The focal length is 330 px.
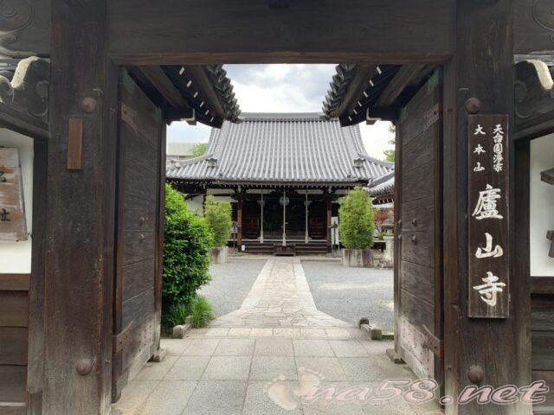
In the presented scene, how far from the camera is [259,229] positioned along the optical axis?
1742 cm

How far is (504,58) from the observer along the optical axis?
237cm

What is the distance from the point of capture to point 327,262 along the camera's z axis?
1420 cm

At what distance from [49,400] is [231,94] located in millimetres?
3391

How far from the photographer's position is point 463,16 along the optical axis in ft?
7.86

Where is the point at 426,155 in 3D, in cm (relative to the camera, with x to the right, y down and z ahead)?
(141, -50, 307)

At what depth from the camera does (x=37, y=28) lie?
8.18 ft

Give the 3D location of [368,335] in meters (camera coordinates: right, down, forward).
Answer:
(1.30, 1.81, 4.62)

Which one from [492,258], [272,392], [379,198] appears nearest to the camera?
[492,258]

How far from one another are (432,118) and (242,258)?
1288 cm

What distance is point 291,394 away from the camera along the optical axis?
9.73 feet

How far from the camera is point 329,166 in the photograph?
1788 cm

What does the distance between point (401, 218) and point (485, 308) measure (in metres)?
1.66

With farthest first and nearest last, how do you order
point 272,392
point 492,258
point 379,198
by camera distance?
point 379,198
point 272,392
point 492,258

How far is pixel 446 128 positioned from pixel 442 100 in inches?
12.1

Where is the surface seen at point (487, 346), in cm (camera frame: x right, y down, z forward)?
(151, 99, 232)

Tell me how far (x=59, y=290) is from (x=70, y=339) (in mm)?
359

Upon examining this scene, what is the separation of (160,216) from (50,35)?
1988mm

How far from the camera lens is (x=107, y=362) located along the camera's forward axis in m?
2.45

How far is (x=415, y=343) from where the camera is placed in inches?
127

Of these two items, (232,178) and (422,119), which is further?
(232,178)

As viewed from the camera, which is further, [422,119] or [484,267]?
[422,119]
